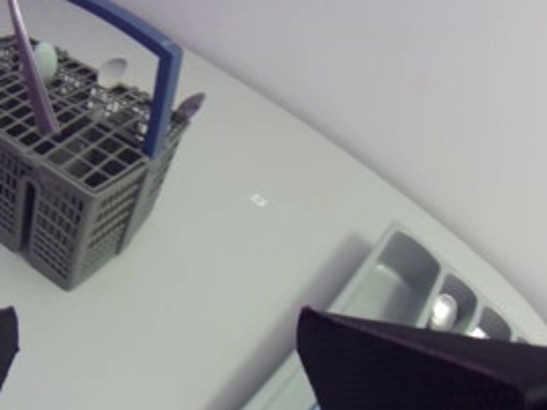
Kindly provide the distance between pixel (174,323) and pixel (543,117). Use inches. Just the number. 23.6
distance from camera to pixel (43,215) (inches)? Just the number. 12.6
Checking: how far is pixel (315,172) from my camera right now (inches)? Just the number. 27.0
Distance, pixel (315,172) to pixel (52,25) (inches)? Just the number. 20.4
